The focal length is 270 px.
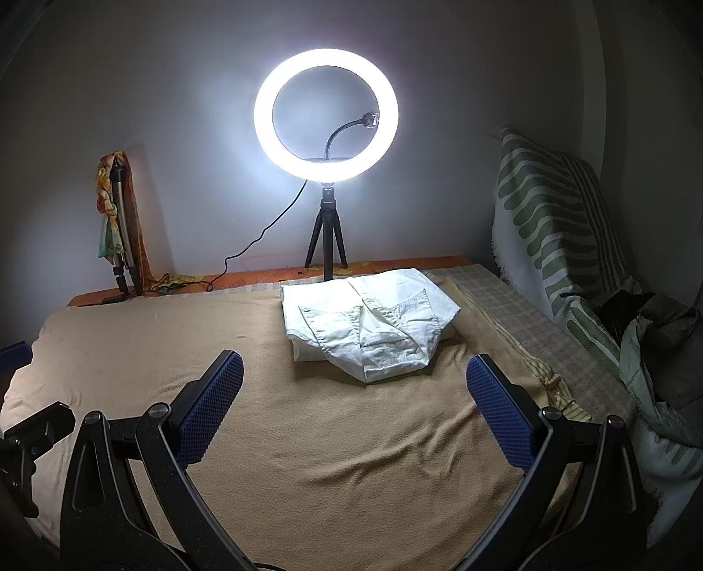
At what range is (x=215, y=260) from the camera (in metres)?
0.58

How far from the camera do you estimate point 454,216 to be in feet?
2.28

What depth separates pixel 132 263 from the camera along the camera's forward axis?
0.46m

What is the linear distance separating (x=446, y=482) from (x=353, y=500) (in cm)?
9.6

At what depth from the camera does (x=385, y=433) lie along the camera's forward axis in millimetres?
266

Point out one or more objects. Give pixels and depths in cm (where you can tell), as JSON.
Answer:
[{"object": "striped pillow", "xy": [554, 229], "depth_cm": 51.9}, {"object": "white garment", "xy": [367, 327], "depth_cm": 39.5}, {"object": "ring light", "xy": [326, 115]}, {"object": "tan blanket", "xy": [308, 439], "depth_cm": 25.5}]

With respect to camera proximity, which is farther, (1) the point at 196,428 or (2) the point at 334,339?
(2) the point at 334,339

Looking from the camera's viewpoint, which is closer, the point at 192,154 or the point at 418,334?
the point at 418,334

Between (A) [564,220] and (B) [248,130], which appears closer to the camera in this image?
(B) [248,130]

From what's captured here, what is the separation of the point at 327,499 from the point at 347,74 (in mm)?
649

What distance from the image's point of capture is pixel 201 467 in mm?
197

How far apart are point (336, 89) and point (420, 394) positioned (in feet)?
1.77

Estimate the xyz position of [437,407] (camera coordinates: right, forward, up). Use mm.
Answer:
(105, 295, -163)

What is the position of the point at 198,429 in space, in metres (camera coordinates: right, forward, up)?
(-0.049, 0.066, -0.049)

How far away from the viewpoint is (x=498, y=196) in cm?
64.8

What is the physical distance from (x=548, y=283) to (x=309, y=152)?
2.023 ft

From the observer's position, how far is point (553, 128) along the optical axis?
0.64 m

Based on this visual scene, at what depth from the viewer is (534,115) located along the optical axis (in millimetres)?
603
